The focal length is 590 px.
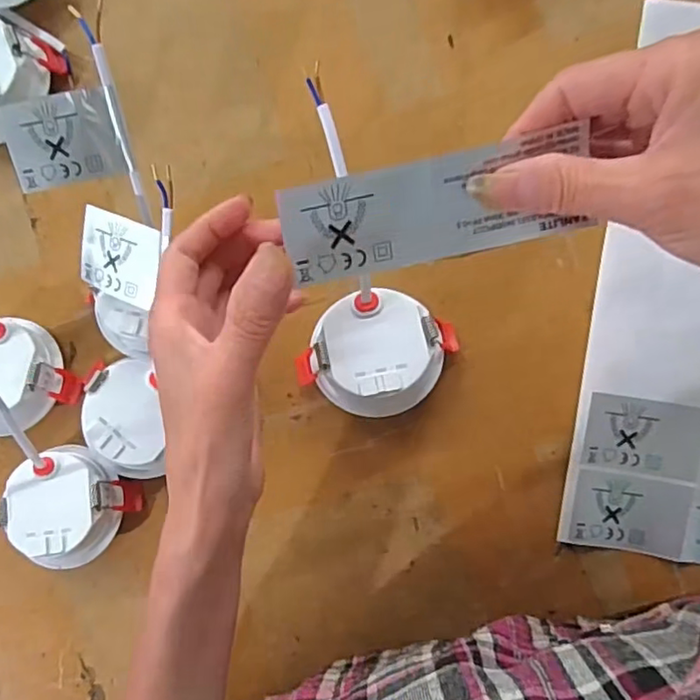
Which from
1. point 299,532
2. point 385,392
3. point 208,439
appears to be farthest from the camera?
point 299,532

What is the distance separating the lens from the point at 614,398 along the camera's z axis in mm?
341

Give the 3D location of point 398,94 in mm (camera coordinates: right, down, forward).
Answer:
(25, -144, 357)

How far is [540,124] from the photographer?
23.9 cm

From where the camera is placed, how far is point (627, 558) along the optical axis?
341 mm

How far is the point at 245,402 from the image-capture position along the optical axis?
0.729 feet

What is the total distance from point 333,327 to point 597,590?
208 millimetres

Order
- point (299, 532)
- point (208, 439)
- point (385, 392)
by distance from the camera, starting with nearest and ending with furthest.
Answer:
point (208, 439)
point (385, 392)
point (299, 532)

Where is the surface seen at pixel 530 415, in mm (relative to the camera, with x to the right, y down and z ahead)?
(99, 39, 347)

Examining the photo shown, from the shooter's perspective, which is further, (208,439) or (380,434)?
(380,434)

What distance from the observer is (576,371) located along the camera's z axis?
1.133ft

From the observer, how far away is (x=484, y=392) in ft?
1.151

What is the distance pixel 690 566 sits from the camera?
34.7cm

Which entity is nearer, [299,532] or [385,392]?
[385,392]

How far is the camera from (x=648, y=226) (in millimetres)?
215

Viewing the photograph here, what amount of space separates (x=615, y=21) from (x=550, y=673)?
33.3 centimetres

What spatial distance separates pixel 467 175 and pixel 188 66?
0.211m

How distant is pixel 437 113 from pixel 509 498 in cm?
22.1

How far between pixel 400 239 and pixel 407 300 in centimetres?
8.4

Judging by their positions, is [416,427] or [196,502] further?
[416,427]

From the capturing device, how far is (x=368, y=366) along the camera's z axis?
1.043ft

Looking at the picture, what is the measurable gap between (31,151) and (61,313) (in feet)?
0.348

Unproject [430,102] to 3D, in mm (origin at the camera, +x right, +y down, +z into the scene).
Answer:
(42, -138, 356)
